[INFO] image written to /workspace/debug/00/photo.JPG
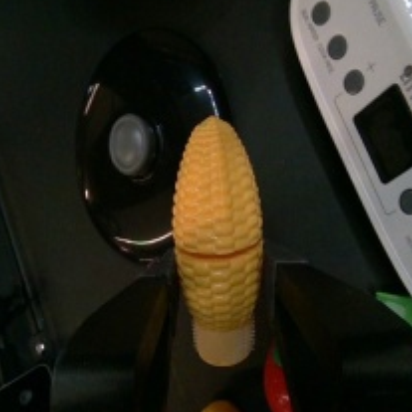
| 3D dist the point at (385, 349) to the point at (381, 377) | 0.2 inches |
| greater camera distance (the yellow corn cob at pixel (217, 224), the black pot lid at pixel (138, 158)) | the black pot lid |
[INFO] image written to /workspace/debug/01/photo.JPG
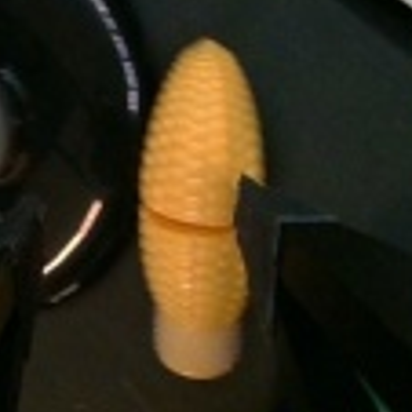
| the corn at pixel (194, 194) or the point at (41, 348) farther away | the point at (41, 348) |
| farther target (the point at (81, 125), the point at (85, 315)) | the point at (85, 315) |
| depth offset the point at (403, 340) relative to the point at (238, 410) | -5.5 inches |
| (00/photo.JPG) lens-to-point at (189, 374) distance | 8.2 inches |
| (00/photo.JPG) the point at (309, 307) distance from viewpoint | 3.5 inches |
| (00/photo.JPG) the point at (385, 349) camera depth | 2.8 inches |
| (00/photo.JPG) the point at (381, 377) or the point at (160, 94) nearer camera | the point at (381, 377) |
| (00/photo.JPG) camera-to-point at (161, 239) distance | 7.9 inches |
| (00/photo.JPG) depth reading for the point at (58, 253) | 9.8 inches |
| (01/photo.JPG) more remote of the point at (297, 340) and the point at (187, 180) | the point at (187, 180) |
